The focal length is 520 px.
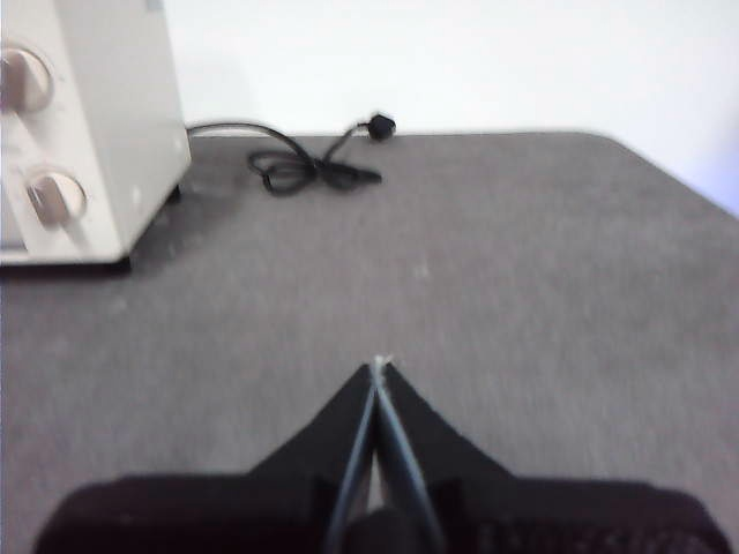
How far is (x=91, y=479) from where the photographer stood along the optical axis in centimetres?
24.9

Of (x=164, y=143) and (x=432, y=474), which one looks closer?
(x=432, y=474)

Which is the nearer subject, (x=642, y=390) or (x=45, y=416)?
(x=45, y=416)

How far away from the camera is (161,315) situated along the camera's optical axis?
0.362 meters

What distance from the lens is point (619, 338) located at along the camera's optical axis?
1.165 ft

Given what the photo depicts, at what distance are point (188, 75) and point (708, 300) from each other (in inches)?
25.38

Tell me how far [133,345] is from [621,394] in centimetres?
30.2

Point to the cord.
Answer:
[313, 162]

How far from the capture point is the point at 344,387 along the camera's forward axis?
11.2cm

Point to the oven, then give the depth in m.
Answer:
(81,128), 0.323 m

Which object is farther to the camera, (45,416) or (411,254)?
(411,254)

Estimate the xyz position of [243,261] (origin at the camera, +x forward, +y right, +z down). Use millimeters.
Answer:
(429, -112, -11)

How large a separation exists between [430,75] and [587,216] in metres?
0.316

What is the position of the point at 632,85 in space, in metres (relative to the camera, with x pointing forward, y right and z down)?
(0.728, 0.353, -0.264)

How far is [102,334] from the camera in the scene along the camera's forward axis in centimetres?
34.2

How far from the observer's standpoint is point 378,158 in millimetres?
654

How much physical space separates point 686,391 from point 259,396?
0.252m

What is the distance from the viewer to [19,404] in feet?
0.945

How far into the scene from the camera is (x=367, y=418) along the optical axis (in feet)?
0.335
